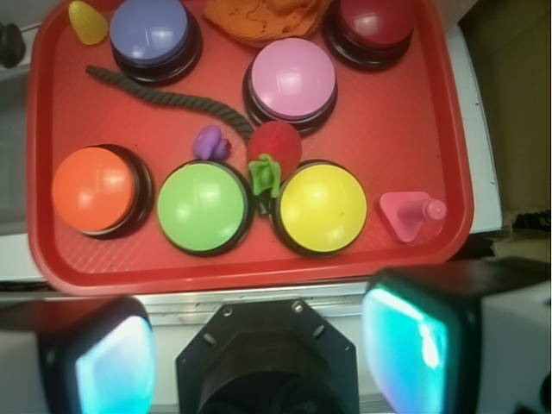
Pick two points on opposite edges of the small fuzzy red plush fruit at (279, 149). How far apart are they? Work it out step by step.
Actual size ≈ 4.3 cm
Opposite edges: (252, 134), (299, 161)
Size in the image = √((299 − 252)² + (161 − 134)²) = 54 px
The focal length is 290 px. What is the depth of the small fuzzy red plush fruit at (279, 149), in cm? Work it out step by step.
Depth = focal length × actual size ÷ size in the image = 290 × 4.3 ÷ 54 = 23.1 cm
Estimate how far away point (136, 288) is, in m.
0.245
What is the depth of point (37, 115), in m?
0.255
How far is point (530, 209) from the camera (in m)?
0.255
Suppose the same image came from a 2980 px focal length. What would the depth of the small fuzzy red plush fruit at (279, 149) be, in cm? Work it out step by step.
Depth = focal length × actual size ÷ size in the image = 2980 × 4.3 ÷ 54 = 237.3 cm
